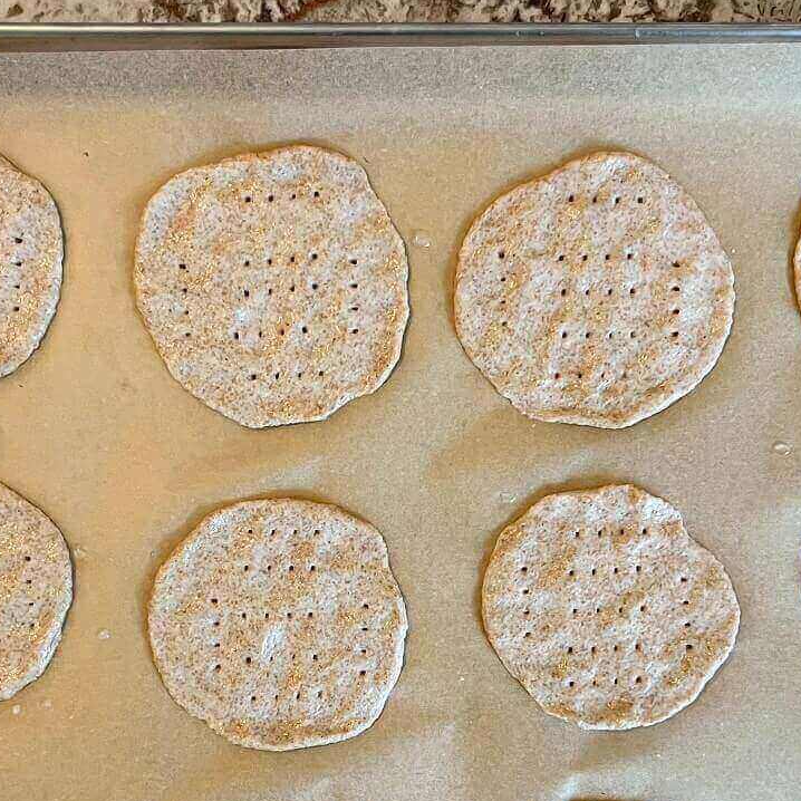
Does the round cracker at x=595, y=292 fit in 5 cm of space side to side? Format: JSON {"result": false}
